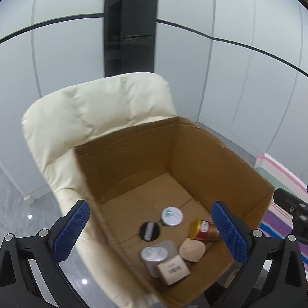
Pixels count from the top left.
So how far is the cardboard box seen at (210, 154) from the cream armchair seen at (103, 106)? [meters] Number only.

0.326

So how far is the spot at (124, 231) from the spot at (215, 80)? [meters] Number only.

1.532

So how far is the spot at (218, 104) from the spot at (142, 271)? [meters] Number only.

1.558

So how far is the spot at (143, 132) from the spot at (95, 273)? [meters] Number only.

0.306

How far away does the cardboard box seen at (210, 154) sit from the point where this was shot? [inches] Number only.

12.8

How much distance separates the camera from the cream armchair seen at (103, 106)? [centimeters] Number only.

40.1

